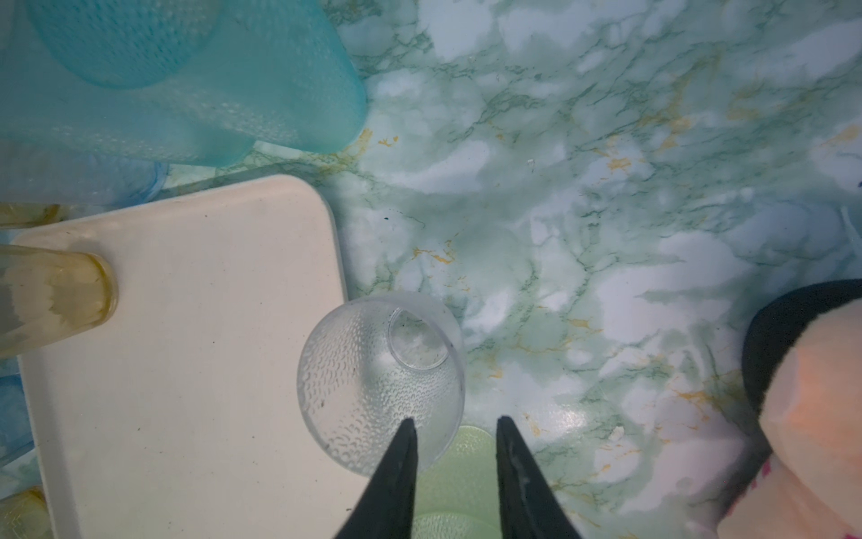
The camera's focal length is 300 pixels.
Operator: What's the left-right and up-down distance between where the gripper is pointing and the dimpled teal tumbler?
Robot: Just 3.4 inches to the left and 3.6 inches up.
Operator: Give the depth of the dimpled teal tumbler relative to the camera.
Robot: It's roughly 3.7 inches from the lens.
